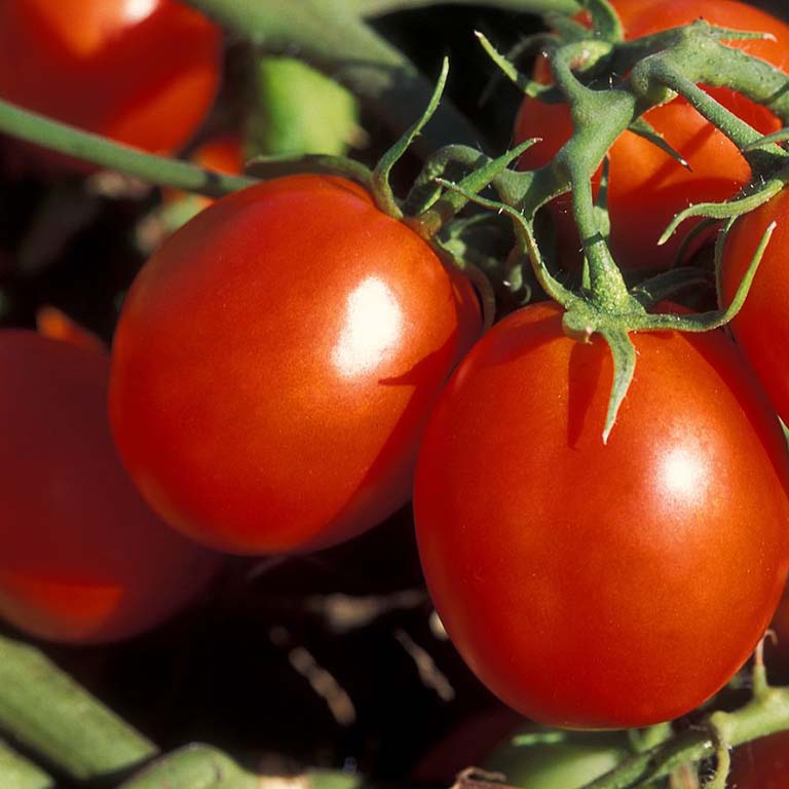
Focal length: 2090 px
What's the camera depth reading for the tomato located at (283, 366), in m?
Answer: It's 0.32 metres away.
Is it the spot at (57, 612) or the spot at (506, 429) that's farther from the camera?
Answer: The spot at (57, 612) lies farther out.
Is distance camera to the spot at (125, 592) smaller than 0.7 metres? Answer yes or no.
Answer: yes
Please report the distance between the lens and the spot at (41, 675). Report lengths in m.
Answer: That's 0.37 metres.
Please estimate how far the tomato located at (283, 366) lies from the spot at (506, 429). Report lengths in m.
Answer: It comes to 0.04 metres.
